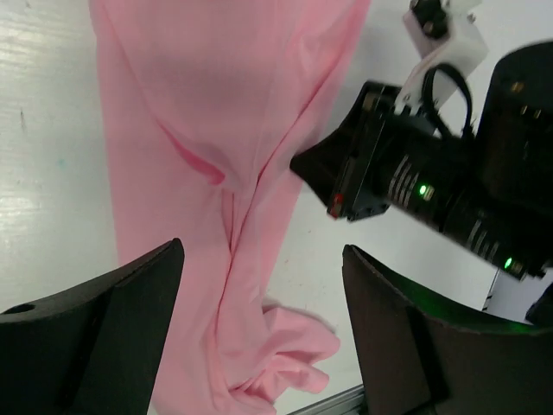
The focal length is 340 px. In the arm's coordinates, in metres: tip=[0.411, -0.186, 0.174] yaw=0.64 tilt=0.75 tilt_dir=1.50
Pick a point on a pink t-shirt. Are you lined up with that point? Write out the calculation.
Pink t-shirt: pixel (206, 130)
Going straight down, the gripper lands at: (169, 175)
Offset right in the picture ≈ 0.033 m
Offset up in the picture ≈ 0.035 m
Picture right, in the arm's axes = (cos(yaw), sin(yaw)) = (cos(0.64), sin(0.64)) = (0.802, 0.597)
Picture up, in the arm's axes = (-sin(yaw), cos(yaw)) = (-0.597, 0.802)
Move = offset right * picture right + offset up * picture up = 0.033 * (0.802, 0.597) + 0.035 * (-0.597, 0.802) = (0.006, 0.048) m
Goal = tip + move = (0.411, -0.186) + (0.006, 0.048) = (0.417, -0.138) m
Distance to move = sqrt(0.006^2 + 0.048^2) = 0.048 m
Lined up (within 0.02 m)? 0.048 >= 0.02, so no
